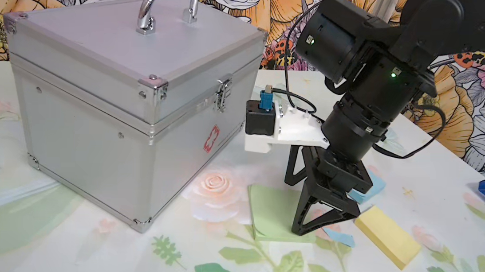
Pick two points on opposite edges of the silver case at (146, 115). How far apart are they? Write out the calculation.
True span ≈ 23.2 cm
Edge pixels: (131, 0), (159, 212)
Apparent span = √((159 - 131)² + (212 - 0)²) = 214 px
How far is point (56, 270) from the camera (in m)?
0.260
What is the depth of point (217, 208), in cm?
36.3
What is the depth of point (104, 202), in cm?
31.0
